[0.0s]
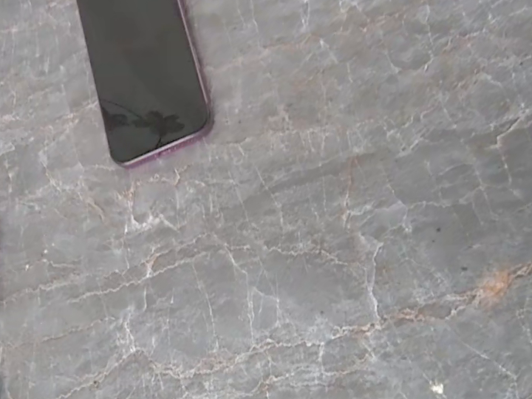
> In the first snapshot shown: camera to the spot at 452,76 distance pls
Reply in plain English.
The camera is separated from the spot at 452,76 by 11.9 in.
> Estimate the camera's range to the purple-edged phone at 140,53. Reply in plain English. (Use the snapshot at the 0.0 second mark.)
The camera sees the purple-edged phone at 140,53 at a depth of 13.6 in.
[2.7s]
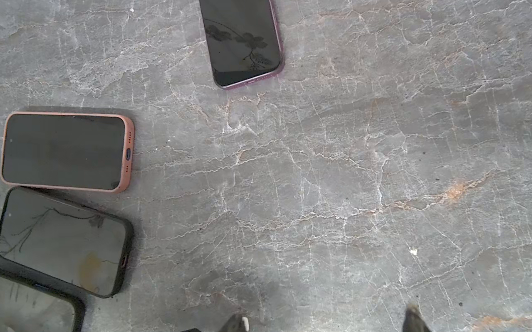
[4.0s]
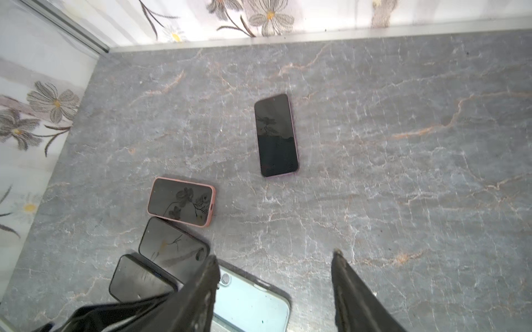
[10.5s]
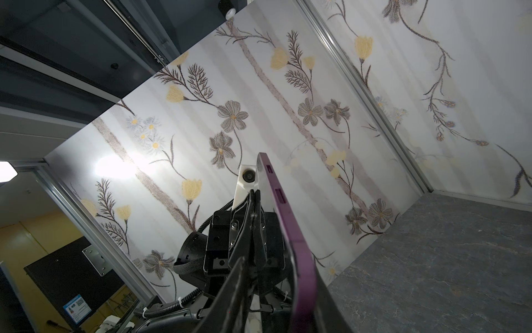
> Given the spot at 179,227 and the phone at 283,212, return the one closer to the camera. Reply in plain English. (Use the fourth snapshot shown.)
Of the spot at 179,227 and the phone at 283,212, the camera is closer to the phone at 283,212.
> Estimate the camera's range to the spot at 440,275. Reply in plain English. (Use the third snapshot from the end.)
The camera is separated from the spot at 440,275 by 8.2 in.
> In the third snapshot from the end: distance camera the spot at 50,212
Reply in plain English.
Along the camera's viewing axis, the spot at 50,212 is 13.3 in out.
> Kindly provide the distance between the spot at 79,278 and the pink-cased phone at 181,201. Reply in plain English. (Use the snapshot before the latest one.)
The real-world distance between the spot at 79,278 and the pink-cased phone at 181,201 is approximately 12.1 in.
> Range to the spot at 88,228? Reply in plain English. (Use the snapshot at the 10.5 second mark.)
The spot at 88,228 has a depth from the camera of 23.8 in.
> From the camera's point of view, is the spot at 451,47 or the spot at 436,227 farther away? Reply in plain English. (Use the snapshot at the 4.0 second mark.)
When the spot at 436,227 and the spot at 451,47 are compared by camera distance, the farther is the spot at 451,47.
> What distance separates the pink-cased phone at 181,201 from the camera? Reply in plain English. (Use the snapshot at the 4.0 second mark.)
The distance between the lens and the pink-cased phone at 181,201 is 14.6 in.
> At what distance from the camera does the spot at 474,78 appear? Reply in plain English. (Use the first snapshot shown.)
The range from the camera to the spot at 474,78 is 11.8 in.
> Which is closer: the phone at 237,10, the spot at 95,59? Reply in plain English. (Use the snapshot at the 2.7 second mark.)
Of the phone at 237,10 and the spot at 95,59, nearest the camera position is the phone at 237,10.
